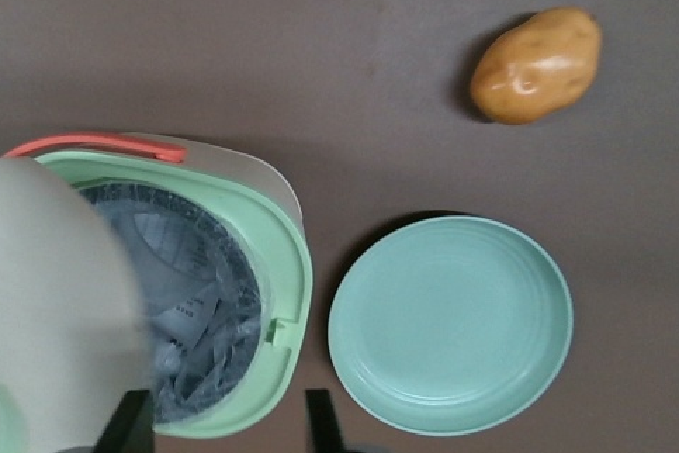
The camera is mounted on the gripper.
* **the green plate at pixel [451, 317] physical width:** 197 mm
